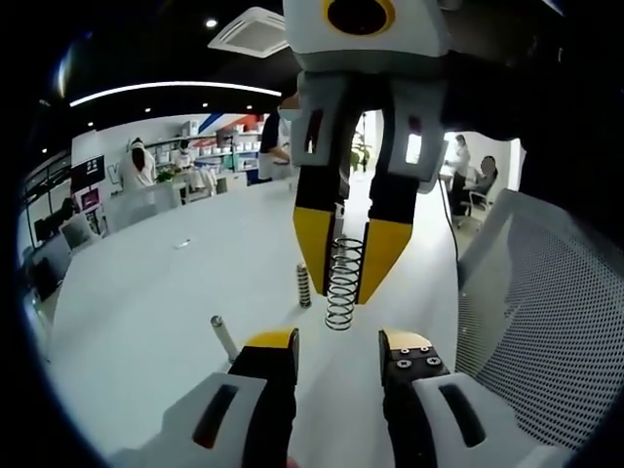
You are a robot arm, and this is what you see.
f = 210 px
Can you tell how far the dangling coil at pixel (340, 292) is from the camera? No need to be exact.
Answer:
about 11 cm
Where along the depth axis is point (482, 370), counting from the camera? No need to be exact.
Answer:
about 13 cm
From where this photo was taken, how far away is point (265, 292)? No need to be exact.
Answer:
about 28 cm
Need the farther of point (217, 222) and point (370, 303) from the camera.
Answer:
point (217, 222)
What's the distance from my viewpoint to point (242, 82)? No need to be exact.
Answer:
about 291 cm
